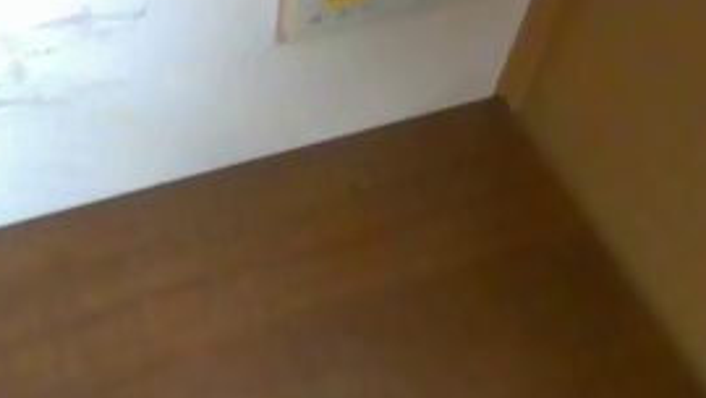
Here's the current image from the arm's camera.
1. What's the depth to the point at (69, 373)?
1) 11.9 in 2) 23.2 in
2) 23.2 in
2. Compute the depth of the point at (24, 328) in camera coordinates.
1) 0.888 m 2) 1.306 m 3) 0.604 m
3) 0.604 m
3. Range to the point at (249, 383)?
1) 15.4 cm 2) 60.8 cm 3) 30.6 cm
2) 60.8 cm
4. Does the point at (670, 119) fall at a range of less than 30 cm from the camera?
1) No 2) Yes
1) No
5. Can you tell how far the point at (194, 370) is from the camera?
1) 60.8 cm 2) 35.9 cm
1) 60.8 cm
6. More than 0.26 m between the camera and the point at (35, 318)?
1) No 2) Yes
2) Yes
